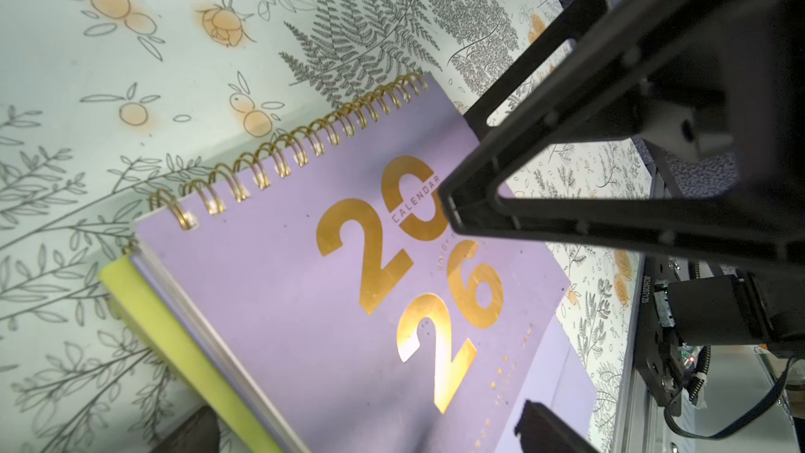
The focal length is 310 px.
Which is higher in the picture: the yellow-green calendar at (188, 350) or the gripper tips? The yellow-green calendar at (188, 350)
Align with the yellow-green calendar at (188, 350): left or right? Left
